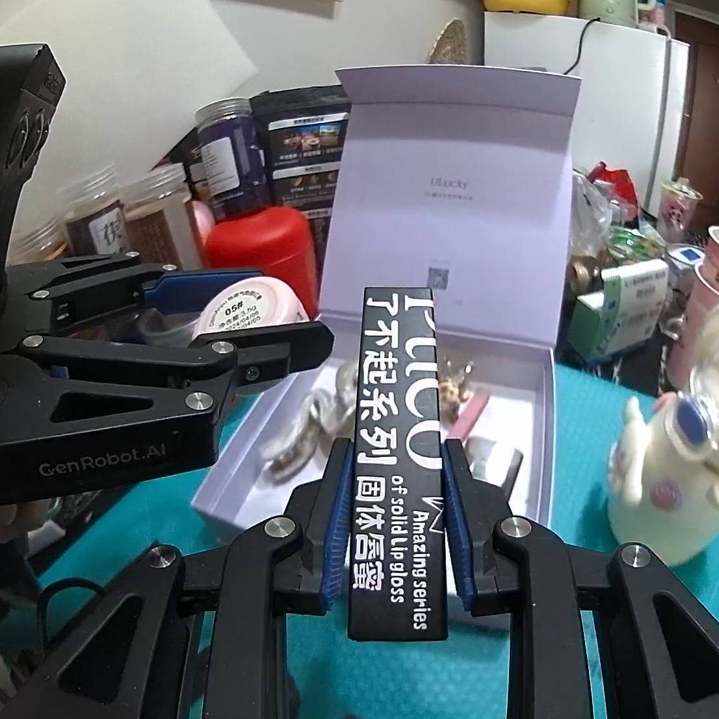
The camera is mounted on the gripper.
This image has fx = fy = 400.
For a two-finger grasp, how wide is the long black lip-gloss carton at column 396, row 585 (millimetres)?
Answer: 24
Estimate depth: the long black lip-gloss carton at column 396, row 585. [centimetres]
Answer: 9
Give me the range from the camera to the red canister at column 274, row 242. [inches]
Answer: 12
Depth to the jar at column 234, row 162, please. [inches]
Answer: 13
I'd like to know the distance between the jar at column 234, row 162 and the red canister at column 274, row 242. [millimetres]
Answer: 96
